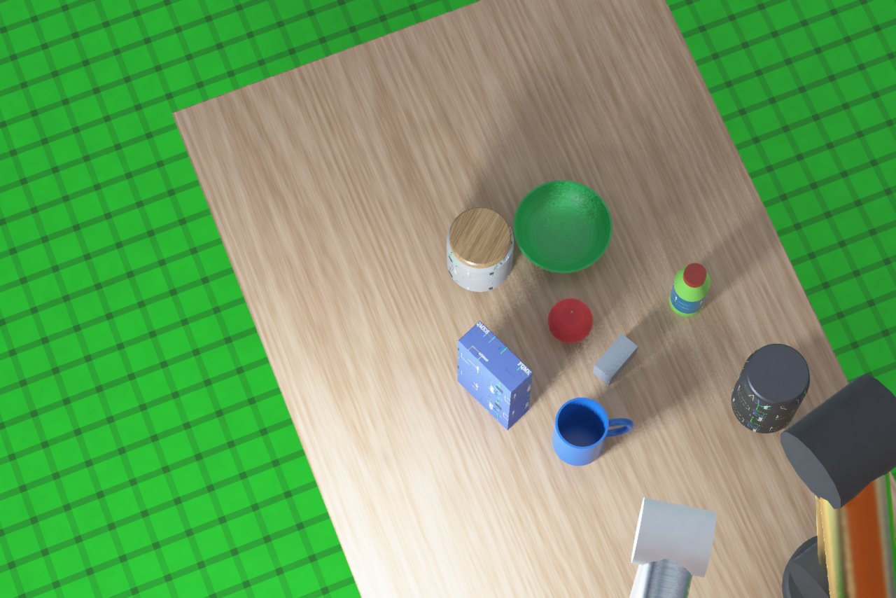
Taking depth into account, what's the distance between the block at pixel (614, 359) and the bowl at pixel (563, 226)?
Answer:
0.7 ft
What is the direct line distance between the jar at pixel (479, 249) and the surface at (238, 92)?
Answer:
1.5 ft
Where along the depth axis is the block at pixel (614, 359), counting from the camera?
Answer:
9.5 ft
Tell me the distance between the camera and the jar at pixel (479, 249).
Answer:
9.4 ft
Which object, the surface at (148, 466) or the mug at pixel (584, 430), has more distance to the camera?
Answer:
the surface at (148, 466)
What distance is there between the mug at pixel (584, 430) and the surface at (545, 204)?
Answer:
1.1 ft
Can you tell how far the bowl at pixel (563, 226) is from the camera?
Answer:
9.8 ft
